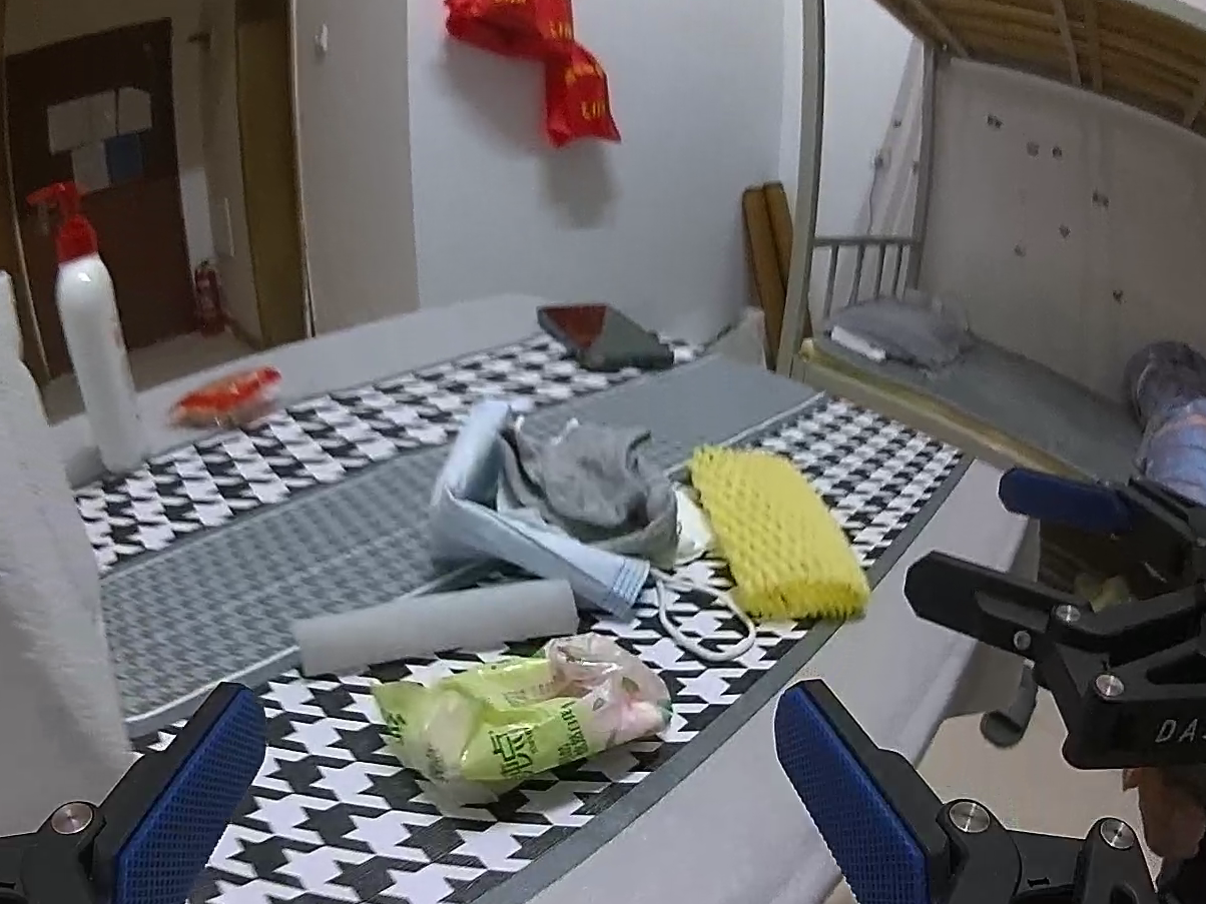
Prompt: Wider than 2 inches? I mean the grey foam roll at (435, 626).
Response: no

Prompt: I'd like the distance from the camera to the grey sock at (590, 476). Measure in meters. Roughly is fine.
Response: 0.28 meters

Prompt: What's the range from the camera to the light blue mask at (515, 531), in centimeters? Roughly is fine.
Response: 24 centimeters

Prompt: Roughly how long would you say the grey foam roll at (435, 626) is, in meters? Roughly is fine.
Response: 0.11 meters

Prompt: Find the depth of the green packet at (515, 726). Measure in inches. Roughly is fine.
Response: 7 inches

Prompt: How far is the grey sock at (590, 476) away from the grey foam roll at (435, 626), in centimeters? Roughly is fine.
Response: 10 centimeters

